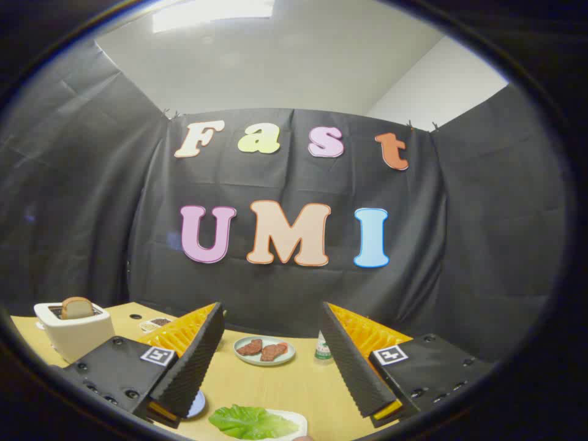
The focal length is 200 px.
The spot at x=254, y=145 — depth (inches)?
42.0 in
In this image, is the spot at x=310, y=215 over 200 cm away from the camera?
No
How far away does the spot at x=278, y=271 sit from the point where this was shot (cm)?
86.7 cm
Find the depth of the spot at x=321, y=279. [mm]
851 mm
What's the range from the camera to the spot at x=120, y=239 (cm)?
77.2 cm
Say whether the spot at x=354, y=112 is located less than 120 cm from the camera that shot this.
No
